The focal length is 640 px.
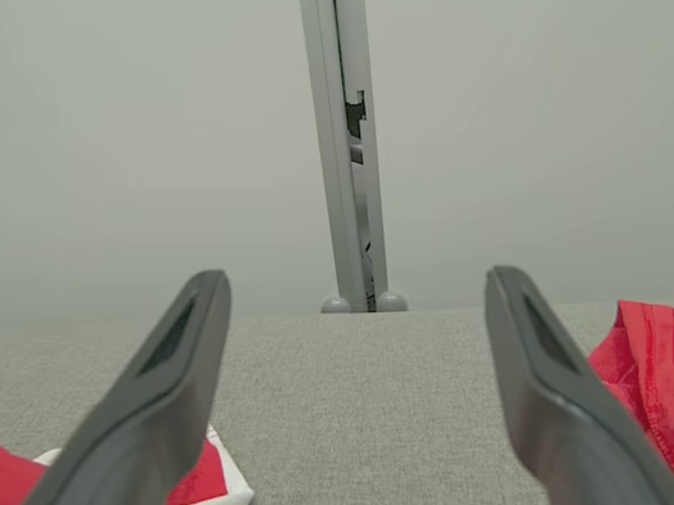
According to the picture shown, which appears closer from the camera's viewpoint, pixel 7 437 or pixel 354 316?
pixel 7 437

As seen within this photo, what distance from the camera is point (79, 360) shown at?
0.49 meters

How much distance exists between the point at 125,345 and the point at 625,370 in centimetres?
36.8

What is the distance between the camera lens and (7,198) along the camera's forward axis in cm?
82.3

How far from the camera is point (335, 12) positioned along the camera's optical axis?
2.293 ft

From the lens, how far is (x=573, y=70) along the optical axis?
68.6 cm

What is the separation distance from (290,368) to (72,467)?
0.38 meters

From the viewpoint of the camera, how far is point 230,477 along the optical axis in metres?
0.33

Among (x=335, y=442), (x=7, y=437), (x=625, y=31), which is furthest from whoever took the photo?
(x=625, y=31)

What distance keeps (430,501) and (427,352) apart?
15.0 centimetres

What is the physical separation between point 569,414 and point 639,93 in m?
0.71

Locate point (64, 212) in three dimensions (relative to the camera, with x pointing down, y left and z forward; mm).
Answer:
(-52, 350, 821)

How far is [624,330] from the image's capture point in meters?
0.40

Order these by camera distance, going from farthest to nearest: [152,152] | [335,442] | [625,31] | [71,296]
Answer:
[71,296] > [152,152] > [625,31] > [335,442]

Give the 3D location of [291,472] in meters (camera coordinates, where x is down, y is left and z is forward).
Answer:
(0.116, 0.024, 0.339)

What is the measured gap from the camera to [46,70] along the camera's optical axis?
750mm

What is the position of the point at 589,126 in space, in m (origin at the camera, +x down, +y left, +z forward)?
(-0.143, -0.285, 0.708)

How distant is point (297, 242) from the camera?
80.2 cm

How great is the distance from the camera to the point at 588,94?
0.69 m

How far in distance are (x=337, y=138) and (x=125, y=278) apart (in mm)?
344

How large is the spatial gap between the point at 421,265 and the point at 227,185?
263 millimetres

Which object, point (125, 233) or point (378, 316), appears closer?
point (378, 316)

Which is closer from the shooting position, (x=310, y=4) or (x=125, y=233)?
(x=310, y=4)
